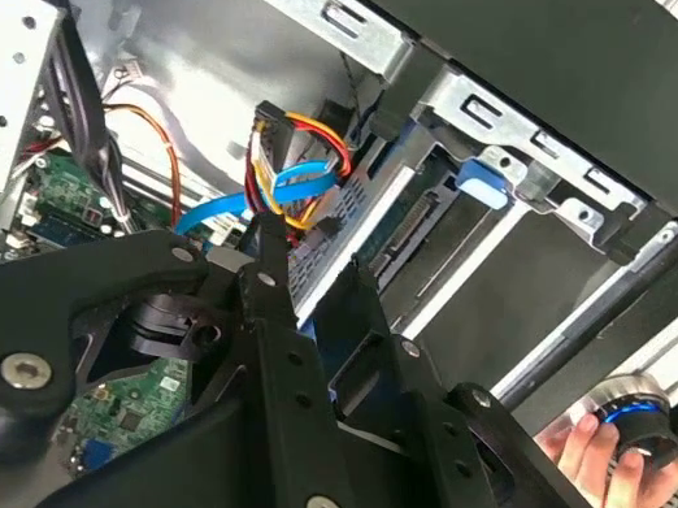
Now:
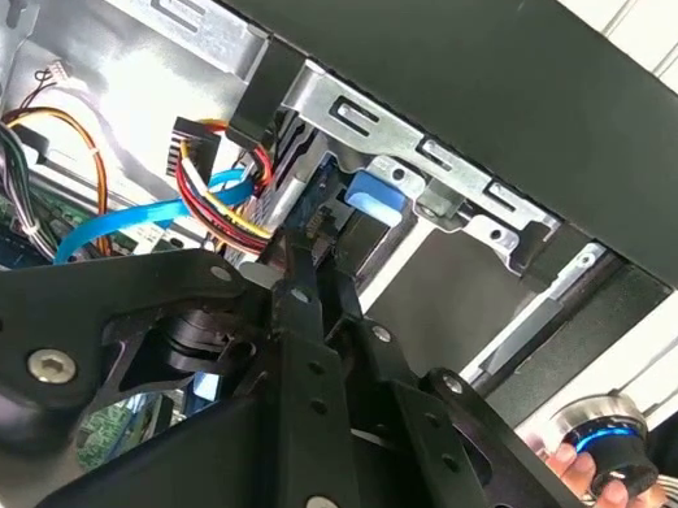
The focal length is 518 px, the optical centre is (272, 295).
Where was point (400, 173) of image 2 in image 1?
[506, 161]
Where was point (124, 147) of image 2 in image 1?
[191, 142]
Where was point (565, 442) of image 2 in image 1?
[590, 414]
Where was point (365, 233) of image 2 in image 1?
[466, 215]
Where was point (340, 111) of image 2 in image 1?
[470, 107]
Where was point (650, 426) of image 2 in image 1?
[672, 403]
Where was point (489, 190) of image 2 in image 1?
[588, 175]
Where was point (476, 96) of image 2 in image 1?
[590, 94]
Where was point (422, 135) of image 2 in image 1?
[537, 128]
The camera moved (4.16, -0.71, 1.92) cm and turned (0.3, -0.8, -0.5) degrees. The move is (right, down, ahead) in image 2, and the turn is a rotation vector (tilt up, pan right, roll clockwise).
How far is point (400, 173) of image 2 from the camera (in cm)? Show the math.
In image 1: (506, 161)
Lens distortion: small
Corrected for the turn = (506, 161) rotated by (-0.3, 0.8, 0.5) degrees = (516, 165)
Parallax in x = 516 − 400 = 116 px
Pixels from centre = 516 − 272 = 244 px
Depth = (focal length × move right − pixels from centre × move ahead) ÷ parallax = (518 × 4.16 − 244 × 1.92) ÷ 116 = (2154.88 − 468.48) ÷ 116 = 1686.4 ÷ 116 = 14.5 cm
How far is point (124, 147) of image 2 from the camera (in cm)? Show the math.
In image 1: (191, 142)
Lens distortion: small
Corrected for the turn = (191, 142) rotated by (-0.3, 0.8, 0.5) degrees = (200, 145)
Parallax in x = 200 − 124 = 76 px
Pixels from centre = 200 − 272 = -72 px
Depth = (focal length × move right − pixels from centre × move ahead) ÷ parallax = (518 × 4.16 − (-72) × 1.92) ÷ 76 = (2154.88 − (-138.24)) ÷ 76 = 2293.12 ÷ 76 = 30.2 cm
